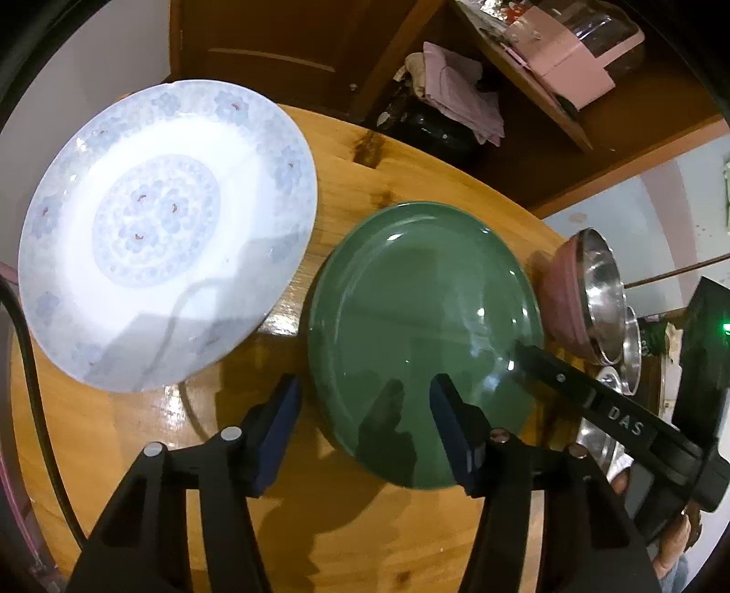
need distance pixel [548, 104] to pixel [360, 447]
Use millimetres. Approx. 575 millimeters.
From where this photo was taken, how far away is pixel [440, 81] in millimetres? Approx. 532 millimeters.
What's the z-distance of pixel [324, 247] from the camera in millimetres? Approx. 156 millimeters.
